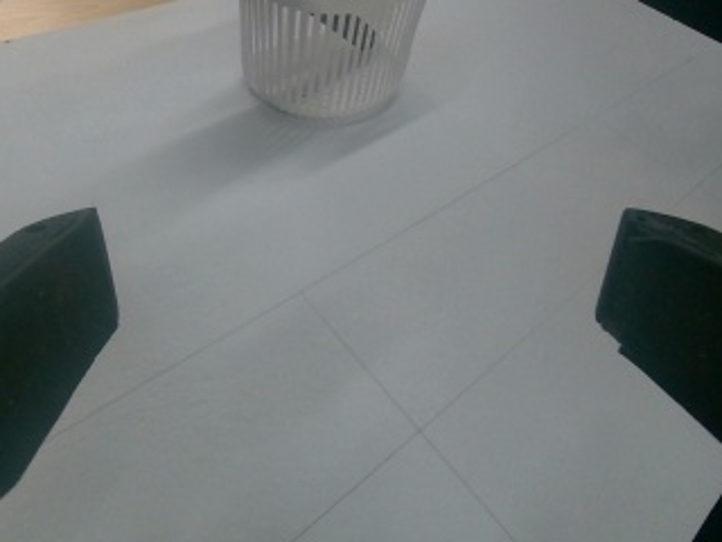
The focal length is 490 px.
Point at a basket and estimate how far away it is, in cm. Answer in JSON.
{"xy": [332, 53], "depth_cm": 30.1}
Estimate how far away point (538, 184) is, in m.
0.340
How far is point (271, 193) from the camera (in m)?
0.304
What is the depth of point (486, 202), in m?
0.323
